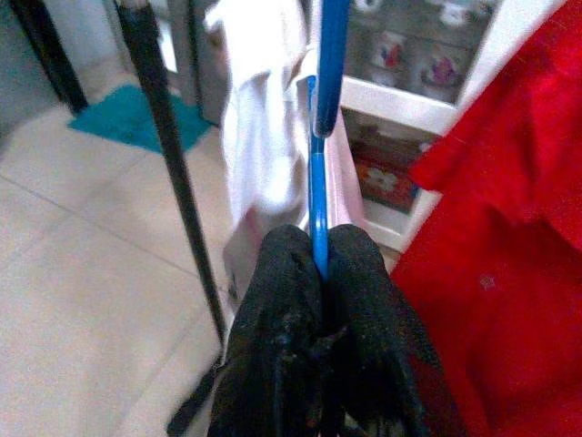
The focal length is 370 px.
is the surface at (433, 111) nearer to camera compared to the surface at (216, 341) Yes.
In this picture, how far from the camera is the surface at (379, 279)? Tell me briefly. It's 7.1 centimeters away.
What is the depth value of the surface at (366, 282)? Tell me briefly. Looks like 6.9 centimeters.
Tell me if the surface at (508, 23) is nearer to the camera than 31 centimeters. No.
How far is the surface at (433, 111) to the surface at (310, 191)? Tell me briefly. 64.3 centimeters or so.
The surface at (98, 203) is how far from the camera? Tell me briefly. About 100.8 centimeters from the camera.
